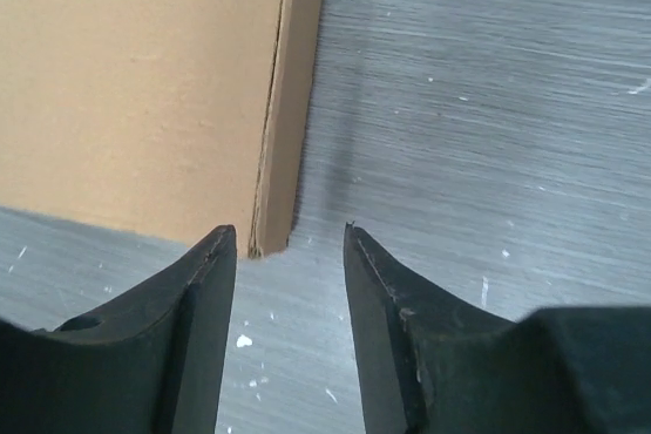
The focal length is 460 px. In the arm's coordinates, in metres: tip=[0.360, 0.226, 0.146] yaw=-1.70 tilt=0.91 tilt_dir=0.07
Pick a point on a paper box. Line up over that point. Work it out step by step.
Paper box: pixel (120, 38)
Going straight down, the gripper lands at: (345, 208)
Gap right in the image ≈ -0.109 m
Gap up in the image ≈ 0.093 m
Image right, in the arm's axes = (cos(yaw), sin(yaw)) = (cos(-1.70), sin(-1.70)) = (-0.129, -0.992)
Image up, in the arm's axes = (-sin(yaw), cos(yaw)) = (0.992, -0.129)
Move = gap right × image right + gap up × image up = -0.109 × (-0.129, -0.992) + 0.093 × (0.992, -0.129) = (0.106, 0.096) m
Target = tip + move = (0.360, 0.226) + (0.106, 0.096) = (0.466, 0.322) m
Length of the move = √(0.106² + 0.096²) = 0.143 m
Lined up before moving (within 0.02 m)? 0.143 ≥ 0.02, so no
